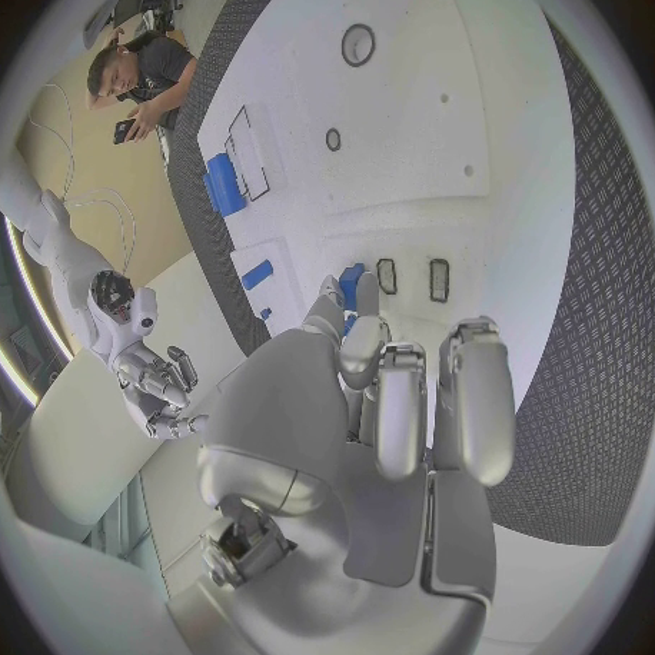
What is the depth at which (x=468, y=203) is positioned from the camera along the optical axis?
3.04 inches

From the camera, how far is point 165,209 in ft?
3.08

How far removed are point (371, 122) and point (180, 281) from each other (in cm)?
151.7

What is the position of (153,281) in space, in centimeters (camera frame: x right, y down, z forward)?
(-118.5, -26.0, 100.1)

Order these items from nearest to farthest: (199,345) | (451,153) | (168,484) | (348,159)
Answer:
(451,153) → (348,159) → (168,484) → (199,345)

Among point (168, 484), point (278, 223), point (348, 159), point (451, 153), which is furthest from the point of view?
point (168, 484)

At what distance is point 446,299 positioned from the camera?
10.7 cm

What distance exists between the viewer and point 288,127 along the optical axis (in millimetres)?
122

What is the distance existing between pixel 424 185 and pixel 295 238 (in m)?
0.12

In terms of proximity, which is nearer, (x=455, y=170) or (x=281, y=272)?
(x=455, y=170)

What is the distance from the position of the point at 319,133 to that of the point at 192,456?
1522mm

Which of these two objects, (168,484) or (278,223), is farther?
(168,484)

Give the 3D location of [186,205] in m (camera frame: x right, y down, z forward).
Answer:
(-0.345, -0.242, 0.368)

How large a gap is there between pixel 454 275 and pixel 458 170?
0.05 meters

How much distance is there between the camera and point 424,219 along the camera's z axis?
0.10 m

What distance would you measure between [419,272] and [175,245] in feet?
5.14

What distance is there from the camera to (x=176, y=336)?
1.17 m

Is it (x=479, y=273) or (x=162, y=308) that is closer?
(x=479, y=273)

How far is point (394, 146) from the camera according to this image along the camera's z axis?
0.09 meters

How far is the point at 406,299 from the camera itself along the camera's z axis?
0.13 meters

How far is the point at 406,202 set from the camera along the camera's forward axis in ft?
0.32

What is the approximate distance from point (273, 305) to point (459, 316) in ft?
0.70

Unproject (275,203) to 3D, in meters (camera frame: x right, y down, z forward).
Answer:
(-0.052, -0.099, 0.175)
